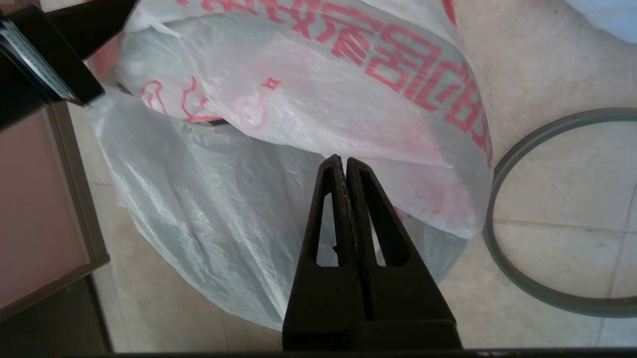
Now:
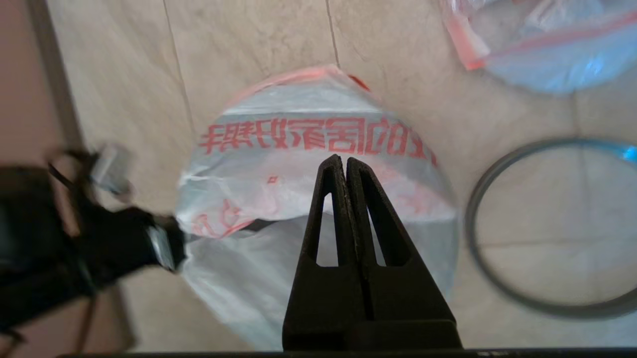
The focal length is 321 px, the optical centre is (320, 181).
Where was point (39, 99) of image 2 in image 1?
out of view
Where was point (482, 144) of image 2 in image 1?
[531, 103]
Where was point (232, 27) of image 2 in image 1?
out of view
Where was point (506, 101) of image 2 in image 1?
[578, 50]
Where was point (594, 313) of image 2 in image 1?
[600, 310]
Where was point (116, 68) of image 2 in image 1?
out of view
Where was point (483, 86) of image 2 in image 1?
[554, 27]
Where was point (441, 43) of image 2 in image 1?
out of view
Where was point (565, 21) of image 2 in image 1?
out of view
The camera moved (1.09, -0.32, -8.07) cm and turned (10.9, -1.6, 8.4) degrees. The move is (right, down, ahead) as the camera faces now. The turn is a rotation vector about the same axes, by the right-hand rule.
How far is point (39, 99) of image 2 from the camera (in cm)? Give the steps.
In image 1: out of view, so can't triangulate
Depth ≈ 64.9 cm
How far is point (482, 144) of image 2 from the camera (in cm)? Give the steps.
In image 1: (531, 103)
Lens distortion: small
Without the rotation = (531, 103) rotated by (-10.9, 1.6, -8.4) degrees = (527, 135)
Parallax in x = 527 - 482 = 45 px
Pixels from centre = 527 - 320 = 207 px
Depth = (focal length · move right - pixels from centre · move ahead) / parallax = (321 · 1.09 - 207 · (-8.07)) / 45 = (349.89 - (-1670.49)) / 45 = 2020.38 / 45 = 44.9 cm
